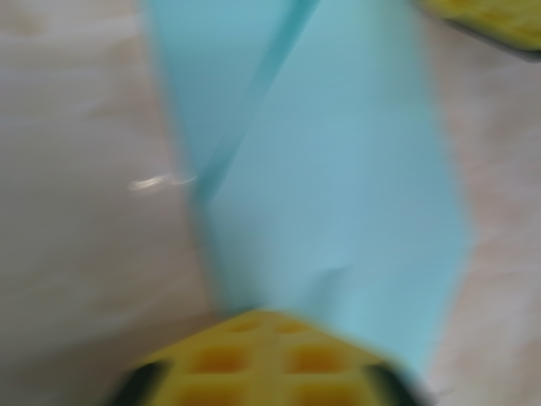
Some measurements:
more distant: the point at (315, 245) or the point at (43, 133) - The point at (315, 245).
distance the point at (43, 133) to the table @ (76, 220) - 1.9cm.
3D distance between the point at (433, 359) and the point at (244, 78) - 13.4cm.
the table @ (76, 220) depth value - 7.0cm.
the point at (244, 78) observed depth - 8.7cm.
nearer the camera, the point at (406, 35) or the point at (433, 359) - The point at (406, 35).
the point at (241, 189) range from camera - 8.9cm.
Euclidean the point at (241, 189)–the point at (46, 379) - 6.0cm.
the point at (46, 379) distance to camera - 7.0cm.
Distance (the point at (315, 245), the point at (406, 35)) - 8.0cm.
